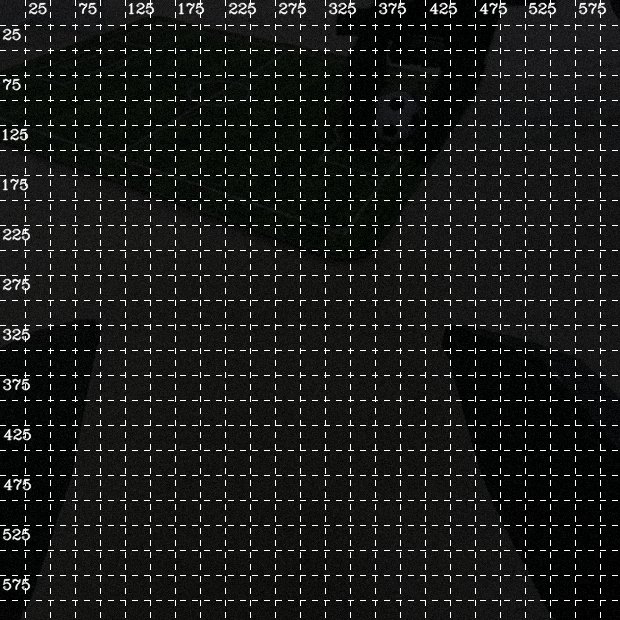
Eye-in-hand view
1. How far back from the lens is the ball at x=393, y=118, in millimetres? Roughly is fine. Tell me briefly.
About 227 millimeters.
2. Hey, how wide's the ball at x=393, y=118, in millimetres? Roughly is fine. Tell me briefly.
I'd say 22 millimeters.
